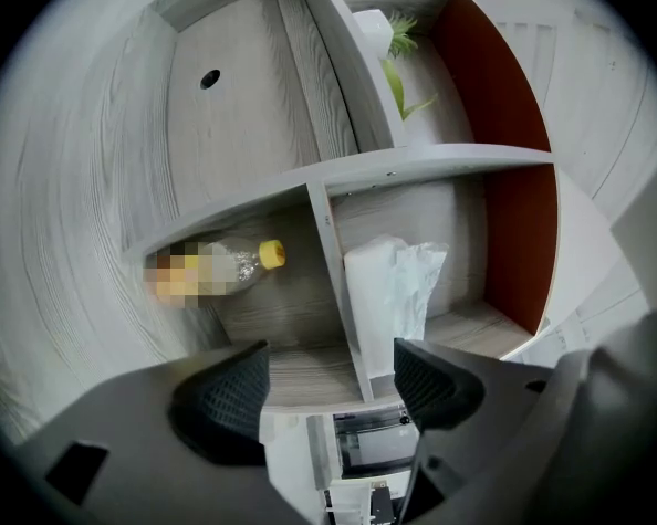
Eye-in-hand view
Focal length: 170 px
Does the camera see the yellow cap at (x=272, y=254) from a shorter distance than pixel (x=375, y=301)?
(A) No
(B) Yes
A
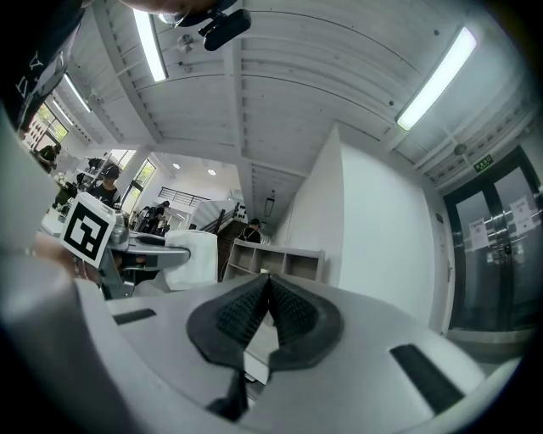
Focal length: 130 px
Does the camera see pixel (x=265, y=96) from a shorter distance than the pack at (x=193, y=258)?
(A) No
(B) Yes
A
